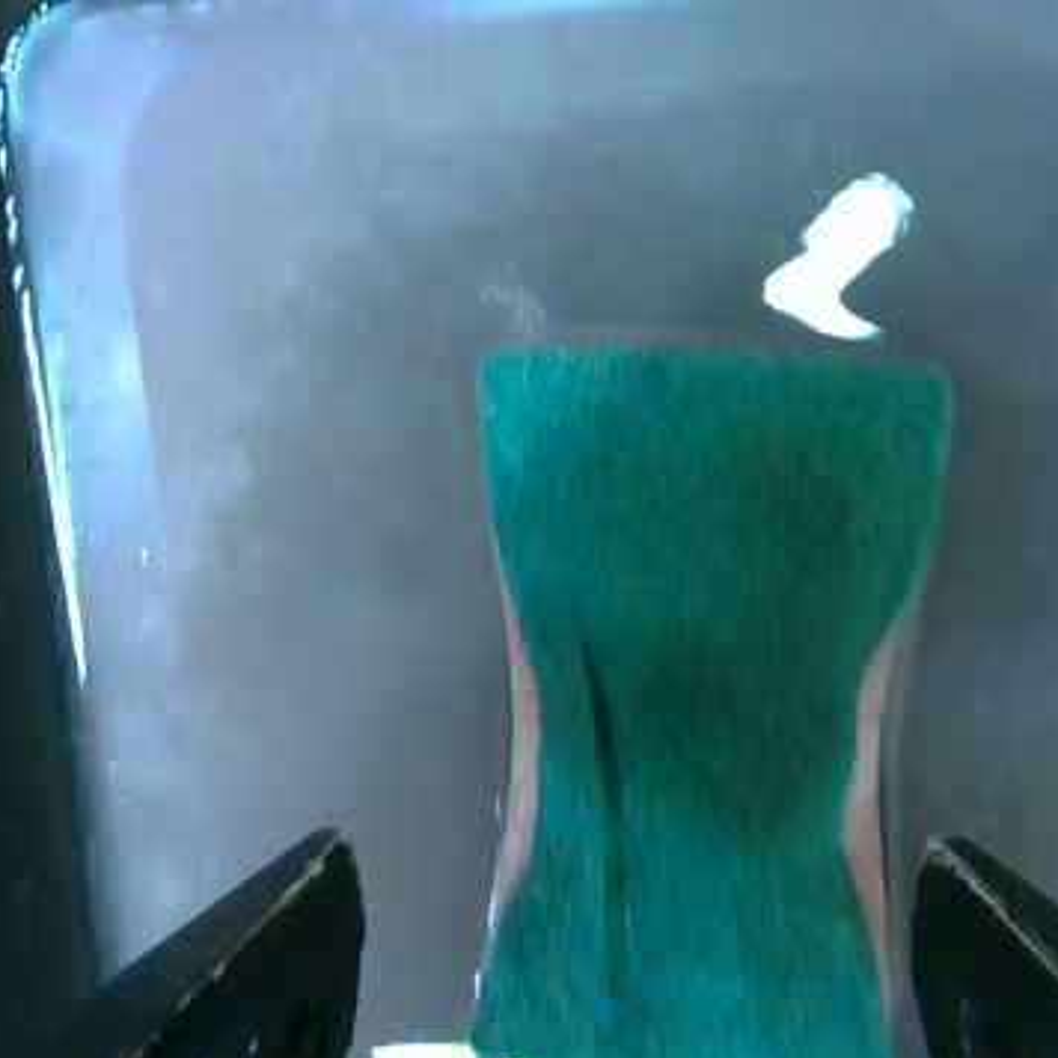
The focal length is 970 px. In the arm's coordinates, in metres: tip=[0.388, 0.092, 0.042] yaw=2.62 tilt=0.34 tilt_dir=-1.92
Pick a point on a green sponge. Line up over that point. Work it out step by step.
Green sponge: at (711, 476)
Going straight down, the gripper lands at: (643, 805)
Error right in the image ≈ 0.008 m
Error up in the image ≈ 0.039 m
Image right, in the arm's axes = (cos(yaw), sin(yaw)) = (cos(2.62), sin(2.62)) = (-0.867, 0.498)
Image up, in the arm's axes = (-sin(yaw), cos(yaw)) = (-0.498, -0.867)
Move = error right × image right + error up × image up = 0.008 × (-0.867, 0.498) + 0.039 × (-0.498, -0.867) = (-0.026, -0.030) m
New position = tip + move = (0.388, 0.092) + (-0.026, -0.030) = (0.362, 0.062) m
Length of the move = √((-0.026)² + (-0.030)²) = 0.040 m
Already lined up (within 0.02 m)? 0.040 ≥ 0.02, so no
